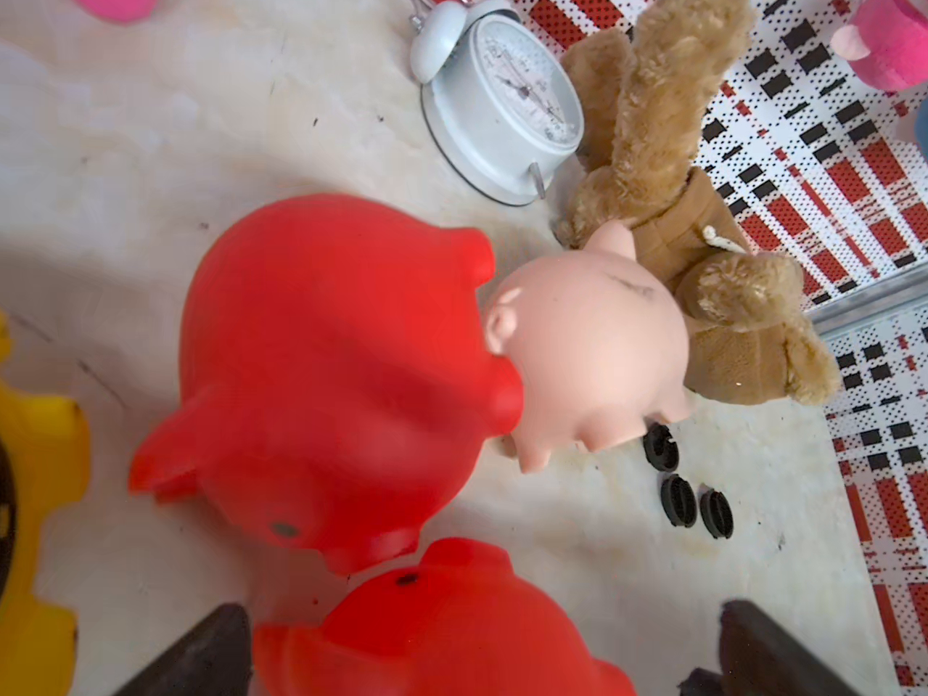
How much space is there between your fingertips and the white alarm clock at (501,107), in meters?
Roughly 0.291 meters.
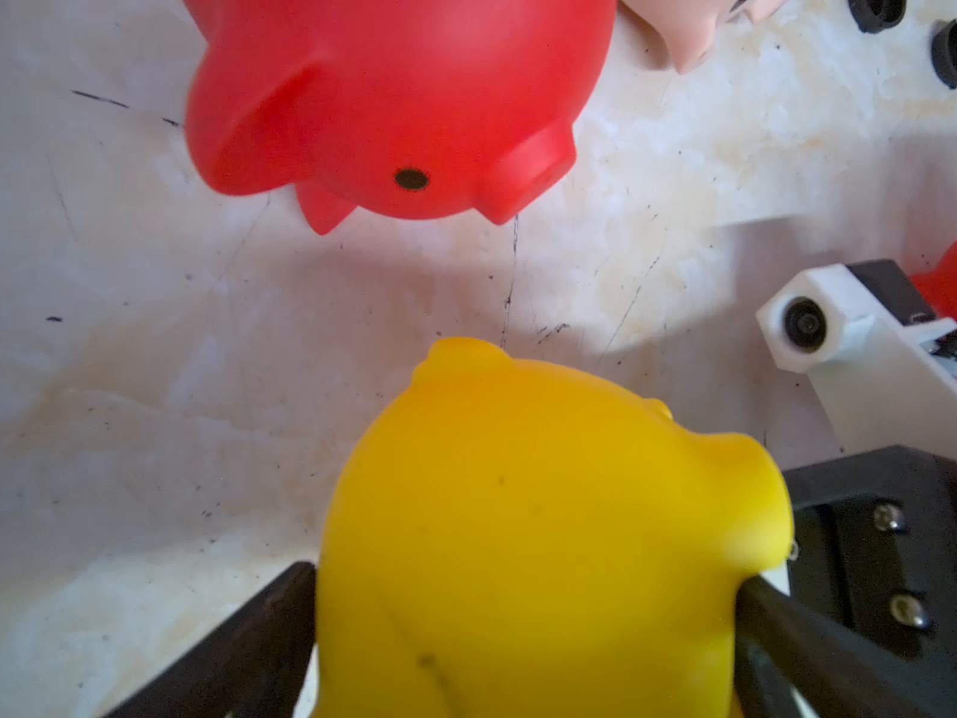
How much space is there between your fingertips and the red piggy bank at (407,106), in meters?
Roughly 0.100 meters.
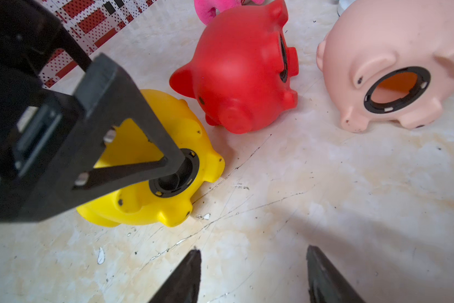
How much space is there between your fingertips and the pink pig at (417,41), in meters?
Roughly 0.170 meters.
